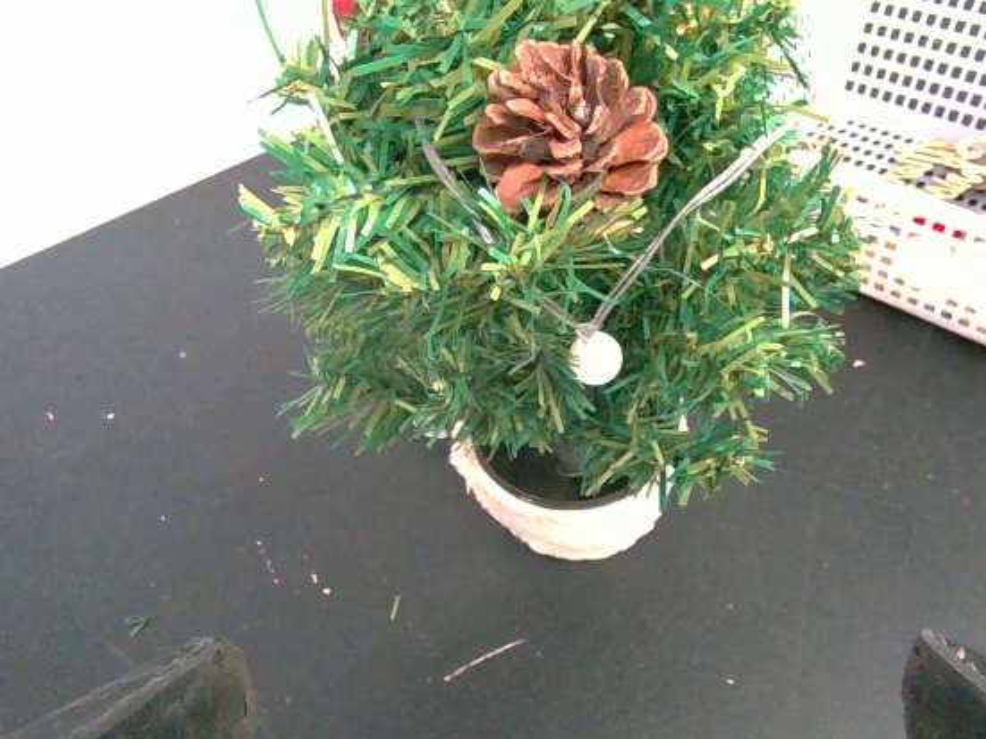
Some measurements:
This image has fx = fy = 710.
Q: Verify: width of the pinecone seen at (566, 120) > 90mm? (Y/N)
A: N.
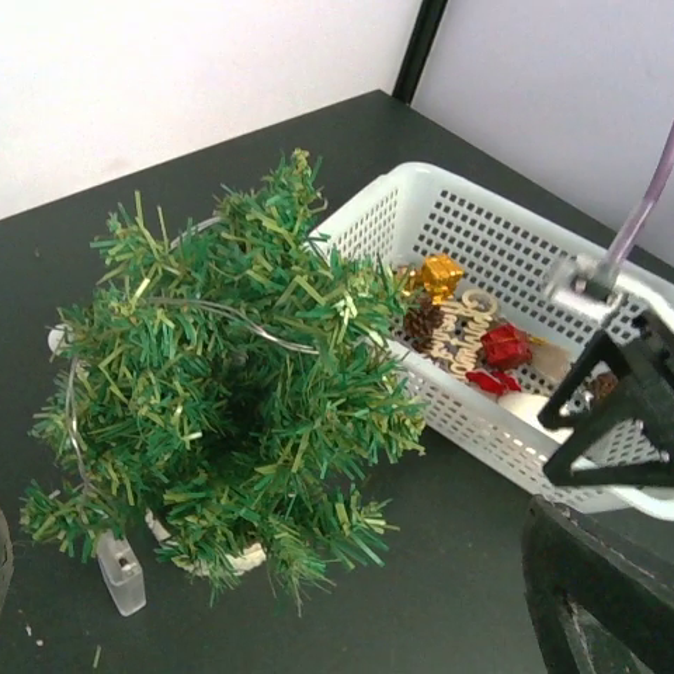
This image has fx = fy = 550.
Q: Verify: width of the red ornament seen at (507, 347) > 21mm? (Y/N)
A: Y.
